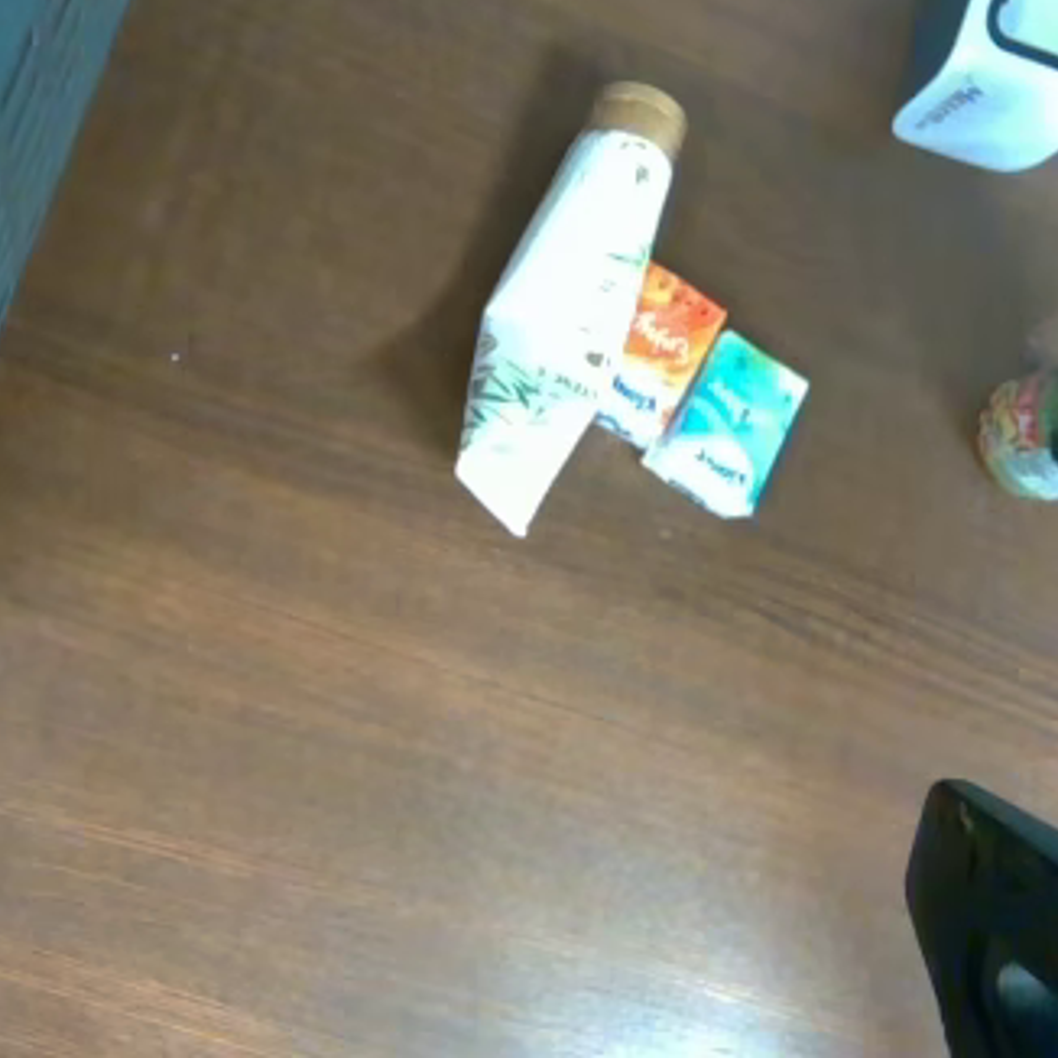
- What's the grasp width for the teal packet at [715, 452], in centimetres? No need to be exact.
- Approximately 5 cm
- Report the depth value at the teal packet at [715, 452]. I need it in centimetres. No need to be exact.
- Approximately 49 cm
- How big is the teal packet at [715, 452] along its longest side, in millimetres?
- Approximately 77 mm
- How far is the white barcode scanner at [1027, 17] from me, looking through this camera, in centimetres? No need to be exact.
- Approximately 51 cm
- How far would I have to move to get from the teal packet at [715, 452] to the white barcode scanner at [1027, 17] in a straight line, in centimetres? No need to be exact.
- Approximately 27 cm
